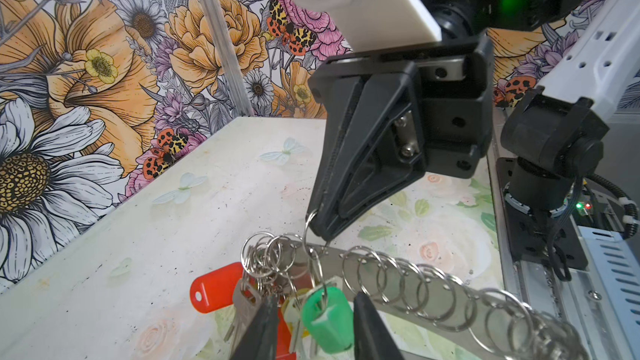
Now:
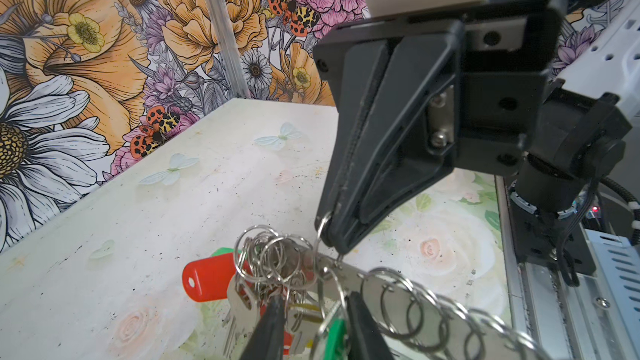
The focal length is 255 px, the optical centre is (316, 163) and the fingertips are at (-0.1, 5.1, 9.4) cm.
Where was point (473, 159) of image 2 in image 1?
[439, 165]
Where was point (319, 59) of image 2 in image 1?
[313, 88]
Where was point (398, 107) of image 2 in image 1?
[365, 131]
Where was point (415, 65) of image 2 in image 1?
[378, 97]
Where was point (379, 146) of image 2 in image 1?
[351, 160]
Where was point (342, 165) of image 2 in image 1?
[325, 175]
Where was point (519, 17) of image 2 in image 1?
[459, 57]
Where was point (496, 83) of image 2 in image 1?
[447, 107]
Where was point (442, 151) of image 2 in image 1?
[410, 160]
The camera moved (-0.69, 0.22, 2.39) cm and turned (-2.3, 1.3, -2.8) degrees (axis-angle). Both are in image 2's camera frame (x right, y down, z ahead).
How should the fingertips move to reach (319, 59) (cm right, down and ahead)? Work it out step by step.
Same point in image 1: (313, 88)
Lens distortion: small
Without the rotation = (313, 88) rotated by (2.3, -1.3, 2.8) degrees = (311, 77)
Parallax in y = 77 − 59 = 18 px
Pixels from centre = 77 − 163 = -86 px
Depth = (focal length × move down − pixels from centre × move ahead) ÷ parallax = (255 × 0.22 − (-86) × 2.39) ÷ 18 = (56.1 − (-205.54)) ÷ 18 = 261.64 ÷ 18 = 14.5 cm
Right of the camera ≈ 0.2 cm
Down from the camera ≈ -5.6 cm
From the fingertips = (right, down, depth) − fingertips = (0.2, -5.6, 14.5) − (-0.1, 5.1, 9.4) = (0.3, -10.7, 5.1) cm
If I closed now, would that point be between the fingertips? no
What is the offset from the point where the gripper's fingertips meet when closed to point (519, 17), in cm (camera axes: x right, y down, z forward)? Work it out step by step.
Same point in image 1: (459, 57)
Lens distortion: small
Without the rotation = (459, 57) rotated by (2.3, -1.3, 2.8) degrees = (459, 53)
Parallax in x = 459 − 519 = -60 px
Pixels from centre = 459 − 316 = 143 px
Depth = (focal length × move right − pixels from centre × move ahead) ÷ parallax = (255 × (-0.69) − 143 × 2.39) ÷ (-60) = (-175.95 − 341.77) ÷ (-60) = -517.72 ÷ (-60) = 8.6 cm
Right of the camera ≈ 6.9 cm
Down from the camera ≈ -4.6 cm
From the fingertips = (right, down, depth) − fingertips = (6.9, -4.6, 8.6) − (-0.1, 5.1, 9.4) = (7.0, -9.7, -0.8) cm
If I closed now, would that point be between the fingertips? no
